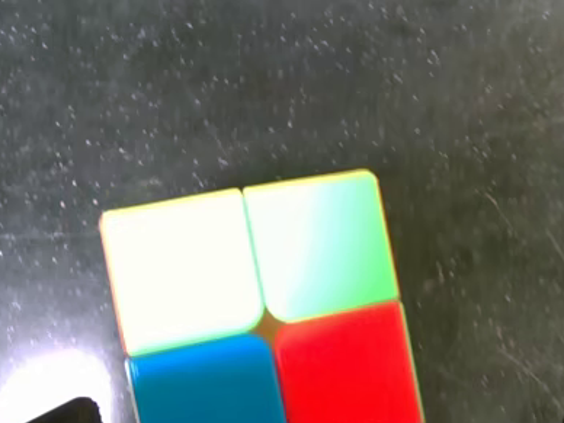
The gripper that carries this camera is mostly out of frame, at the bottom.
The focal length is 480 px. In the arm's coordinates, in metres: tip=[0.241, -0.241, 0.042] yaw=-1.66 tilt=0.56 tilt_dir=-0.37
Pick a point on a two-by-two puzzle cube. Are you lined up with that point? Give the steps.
Two-by-two puzzle cube: at (260, 327)
Where the gripper would land: (331, 412)
Offset right in the image ~ -0.016 m
Offset up in the image ~ 0.018 m
Image right, in the arm's axes = (cos(yaw), sin(yaw)) = (cos(-1.66), sin(-1.66)) = (-0.089, -0.996)
Image up, in the arm's axes = (-sin(yaw), cos(yaw)) = (0.996, -0.089)
Move = offset right * image right + offset up * image up = -0.016 * (-0.089, -0.996) + 0.018 * (0.996, -0.089) = (0.019, 0.014) m
New position = tip + move = (0.241, -0.241) + (0.019, 0.014) = (0.260, -0.227) m
Length of the move = sqrt(0.019**2 + 0.014**2) = 0.024 m
Lined up (within 0.02 m)? 0.024 >= 0.02, so no
